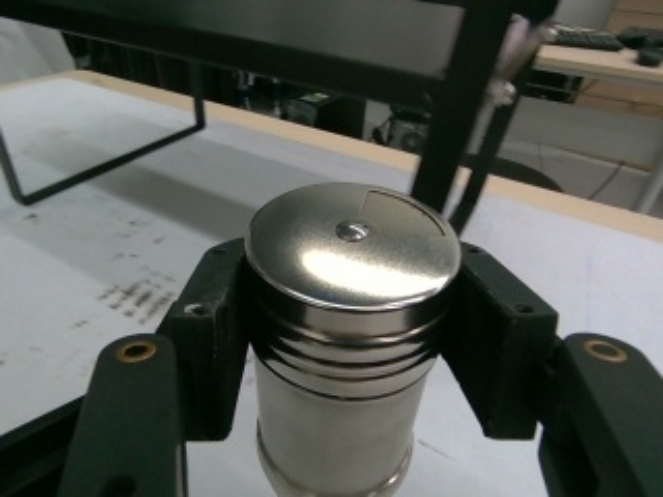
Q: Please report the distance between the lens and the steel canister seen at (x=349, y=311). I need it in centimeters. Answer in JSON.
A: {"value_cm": 6.8}
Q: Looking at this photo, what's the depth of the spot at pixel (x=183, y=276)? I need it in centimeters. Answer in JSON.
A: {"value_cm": 27.9}
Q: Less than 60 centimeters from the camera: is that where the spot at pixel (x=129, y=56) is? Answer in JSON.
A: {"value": false}
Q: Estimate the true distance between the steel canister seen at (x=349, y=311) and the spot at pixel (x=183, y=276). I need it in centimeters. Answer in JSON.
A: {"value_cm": 23.2}
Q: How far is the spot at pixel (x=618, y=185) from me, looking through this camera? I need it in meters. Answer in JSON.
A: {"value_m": 1.950}
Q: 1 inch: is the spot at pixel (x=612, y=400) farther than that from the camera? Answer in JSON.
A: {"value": true}
